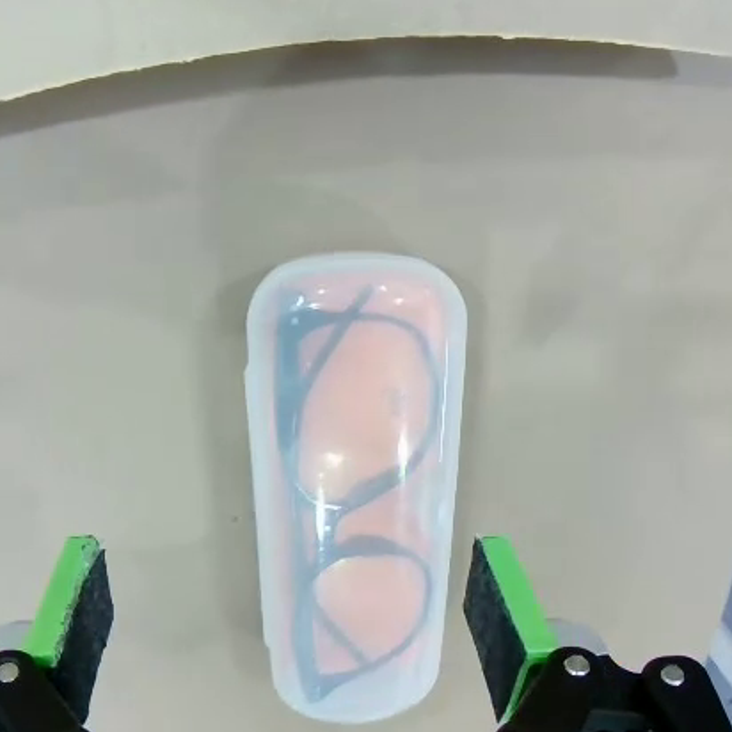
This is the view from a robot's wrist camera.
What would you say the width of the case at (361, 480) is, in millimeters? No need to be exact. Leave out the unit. 69
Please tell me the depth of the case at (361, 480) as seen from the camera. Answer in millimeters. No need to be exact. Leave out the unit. 215
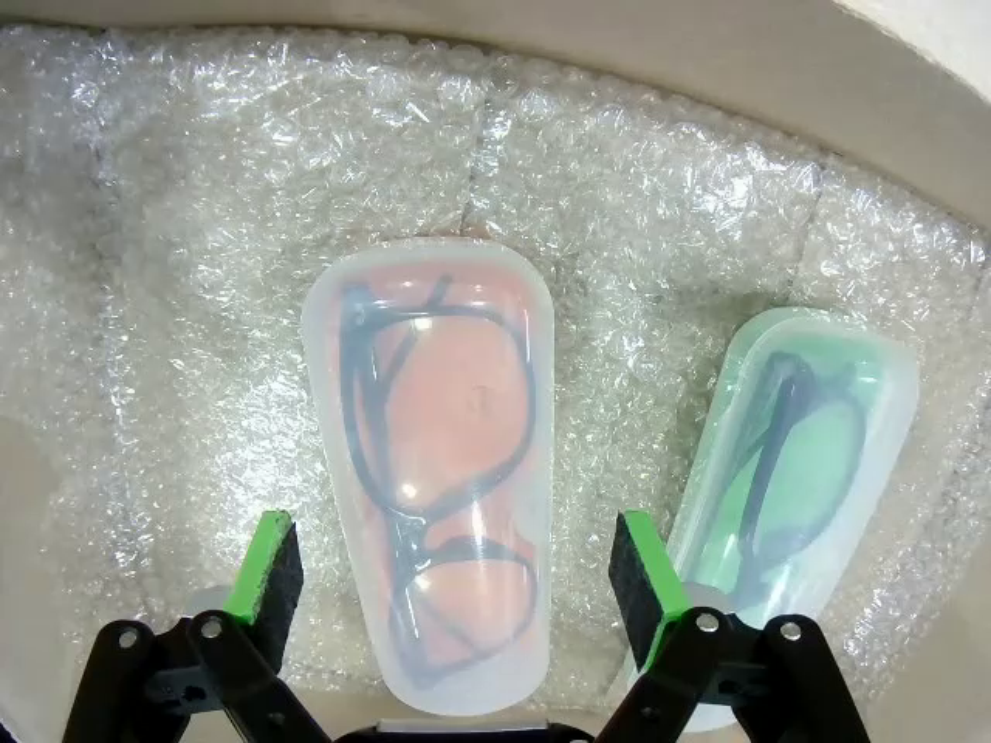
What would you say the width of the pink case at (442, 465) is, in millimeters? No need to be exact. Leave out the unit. 69
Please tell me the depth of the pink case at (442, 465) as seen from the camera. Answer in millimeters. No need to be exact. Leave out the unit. 163
